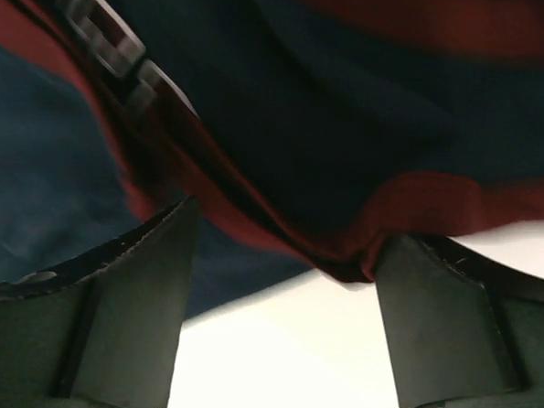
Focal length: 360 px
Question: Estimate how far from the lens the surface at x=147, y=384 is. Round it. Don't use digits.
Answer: eleven centimetres

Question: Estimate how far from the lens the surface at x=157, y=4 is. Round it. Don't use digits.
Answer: twelve centimetres

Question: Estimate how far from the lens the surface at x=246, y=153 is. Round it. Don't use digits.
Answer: fourteen centimetres

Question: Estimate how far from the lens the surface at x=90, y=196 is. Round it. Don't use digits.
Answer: seventeen centimetres

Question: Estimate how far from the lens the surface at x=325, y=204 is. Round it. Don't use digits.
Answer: fifteen centimetres

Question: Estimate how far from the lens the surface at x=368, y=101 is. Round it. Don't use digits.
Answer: twelve centimetres

